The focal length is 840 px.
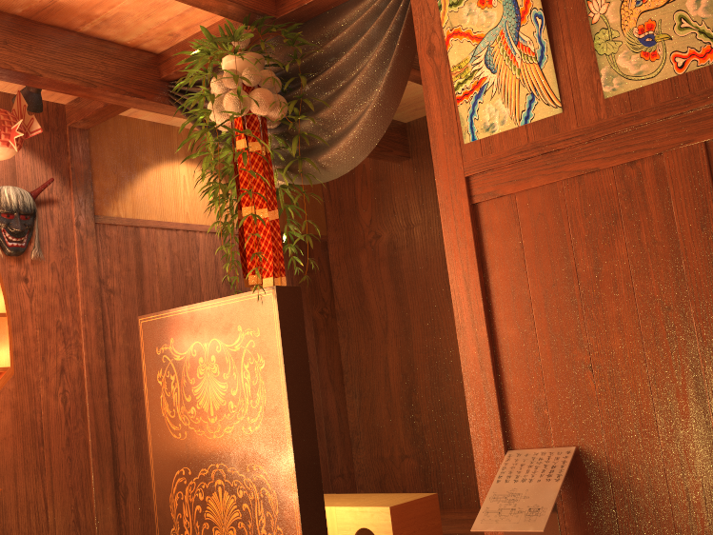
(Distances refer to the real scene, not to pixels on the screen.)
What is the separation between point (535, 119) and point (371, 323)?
318 centimetres

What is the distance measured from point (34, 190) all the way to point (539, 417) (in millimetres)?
2857

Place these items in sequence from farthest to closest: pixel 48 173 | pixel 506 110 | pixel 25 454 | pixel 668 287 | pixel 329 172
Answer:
pixel 48 173 → pixel 25 454 → pixel 329 172 → pixel 506 110 → pixel 668 287

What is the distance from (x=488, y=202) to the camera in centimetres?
290

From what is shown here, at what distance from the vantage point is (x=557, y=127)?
271 centimetres

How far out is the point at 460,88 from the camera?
294cm

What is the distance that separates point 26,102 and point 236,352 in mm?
1342

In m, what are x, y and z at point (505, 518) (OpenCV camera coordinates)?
(0.45, 0.75, 2.53)

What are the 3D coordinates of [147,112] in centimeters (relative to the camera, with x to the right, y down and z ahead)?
(-121, -89, 488)

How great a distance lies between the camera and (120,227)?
15.5ft

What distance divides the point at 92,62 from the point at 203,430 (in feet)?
5.64

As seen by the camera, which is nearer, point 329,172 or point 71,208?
point 329,172

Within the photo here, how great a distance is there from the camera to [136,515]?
4485 millimetres

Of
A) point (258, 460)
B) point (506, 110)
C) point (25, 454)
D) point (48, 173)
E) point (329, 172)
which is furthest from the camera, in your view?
point (48, 173)

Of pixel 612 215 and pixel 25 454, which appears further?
pixel 25 454

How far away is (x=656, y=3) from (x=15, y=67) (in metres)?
2.52

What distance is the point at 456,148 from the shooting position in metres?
2.96

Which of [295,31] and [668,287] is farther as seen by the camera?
[295,31]

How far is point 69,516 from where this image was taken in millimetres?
4201

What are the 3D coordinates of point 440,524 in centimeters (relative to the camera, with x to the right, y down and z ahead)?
(37, 112, 368)

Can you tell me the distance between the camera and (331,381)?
5.83 metres

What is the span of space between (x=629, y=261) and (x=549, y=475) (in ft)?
2.32

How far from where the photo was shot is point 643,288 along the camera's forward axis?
8.33ft
